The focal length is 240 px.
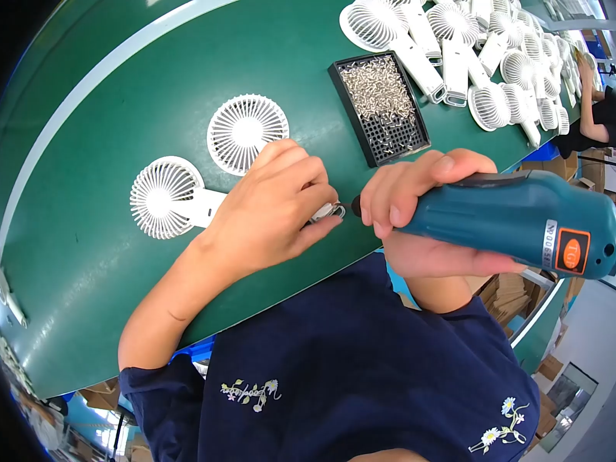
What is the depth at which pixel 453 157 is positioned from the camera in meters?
0.097

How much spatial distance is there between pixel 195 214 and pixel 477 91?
43.4 cm

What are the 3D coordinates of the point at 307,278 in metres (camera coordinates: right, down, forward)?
(-0.001, 0.063, 0.309)

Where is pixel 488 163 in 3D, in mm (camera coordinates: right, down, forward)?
(98, -38, 98)

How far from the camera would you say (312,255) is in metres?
0.304

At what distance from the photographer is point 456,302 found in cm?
27.4

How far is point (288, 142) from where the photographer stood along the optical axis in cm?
20.8

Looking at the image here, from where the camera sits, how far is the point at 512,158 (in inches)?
12.23

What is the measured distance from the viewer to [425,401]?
0.160m

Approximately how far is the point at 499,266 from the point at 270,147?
199mm

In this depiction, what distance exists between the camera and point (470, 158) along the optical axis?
9.6 centimetres

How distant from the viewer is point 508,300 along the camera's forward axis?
2.468 ft

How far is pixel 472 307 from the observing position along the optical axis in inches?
10.33

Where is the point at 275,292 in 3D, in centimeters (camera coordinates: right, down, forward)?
(-4.4, 8.1, 30.1)
